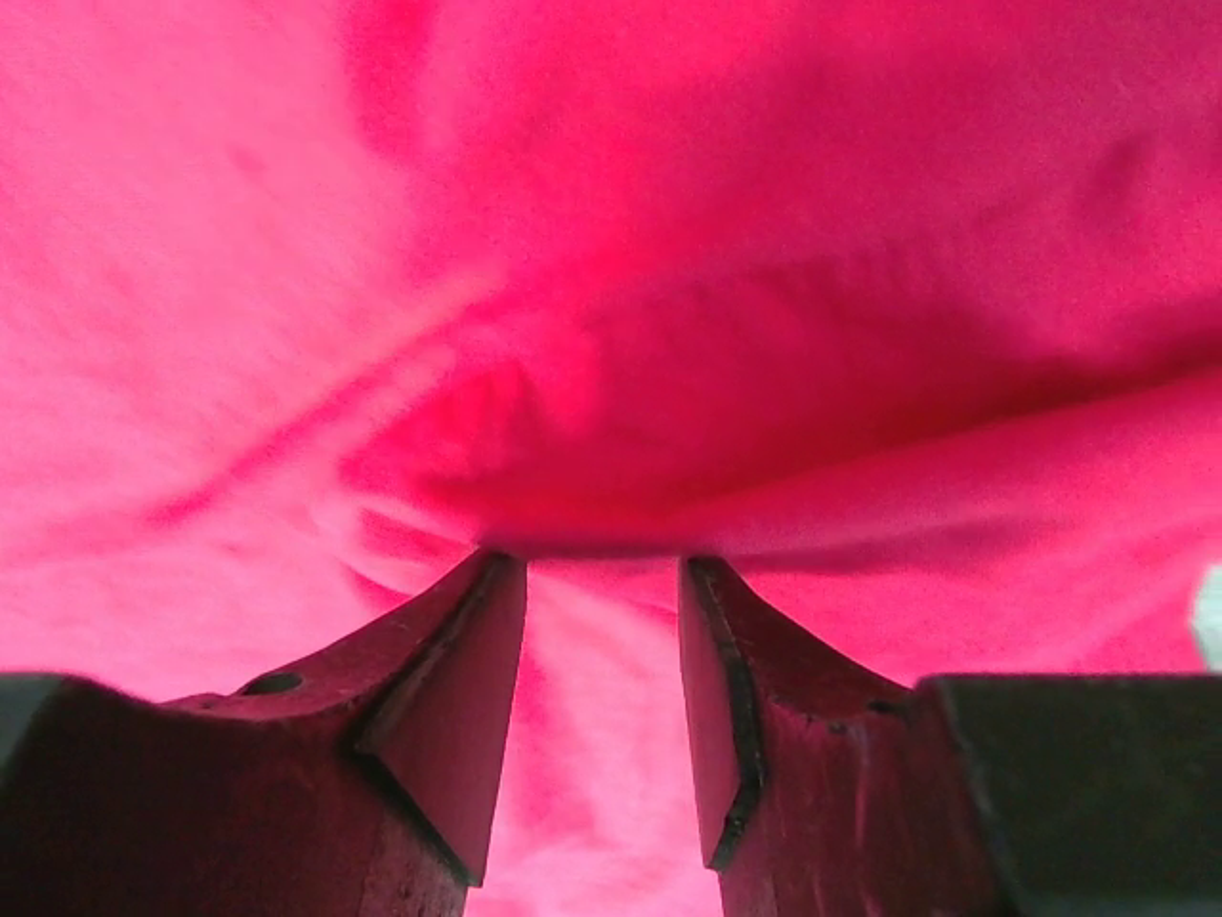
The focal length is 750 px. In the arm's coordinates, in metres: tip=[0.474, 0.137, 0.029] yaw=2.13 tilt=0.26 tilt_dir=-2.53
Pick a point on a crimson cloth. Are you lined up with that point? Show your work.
Crimson cloth: pixel (829, 295)
Going straight down, the gripper lands at: (599, 547)
Offset right in the picture ≈ 0.038 m
Offset up in the picture ≈ 0.054 m
Picture right, in the arm's axes = (cos(yaw), sin(yaw)) = (cos(2.13), sin(2.13)) = (-0.531, 0.848)
Picture up, in the arm's axes = (-sin(yaw), cos(yaw)) = (-0.848, -0.531)
Move = offset right * picture right + offset up * picture up = 0.038 * (-0.531, 0.848) + 0.054 * (-0.848, -0.531) = (-0.066, 0.004) m
Goal = tip + move = (0.474, 0.137) + (-0.066, 0.004) = (0.408, 0.141) m
Distance to move = sqrt((-0.066)^2 + 0.004^2) = 0.066 m
Lined up (within 0.02 m)? 0.066 >= 0.02, so no
